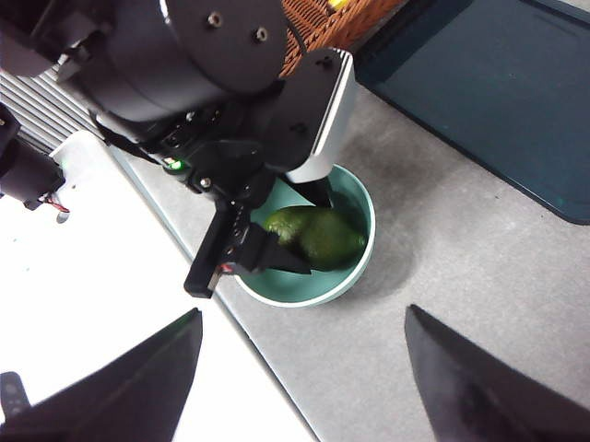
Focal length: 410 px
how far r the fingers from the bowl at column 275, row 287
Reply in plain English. Straight-line range from the fingertips to the bowl at column 275, row 287: 214 mm.
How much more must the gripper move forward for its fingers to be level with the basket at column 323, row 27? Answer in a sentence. The along-axis distance from the fingertips to the basket at column 323, row 27 works out to 304 mm.
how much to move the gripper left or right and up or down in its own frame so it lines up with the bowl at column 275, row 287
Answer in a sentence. To center the bowl at column 275, row 287 on the tool axis, the gripper moves 22 mm to the left and 100 mm down.
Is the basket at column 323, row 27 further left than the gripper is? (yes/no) no
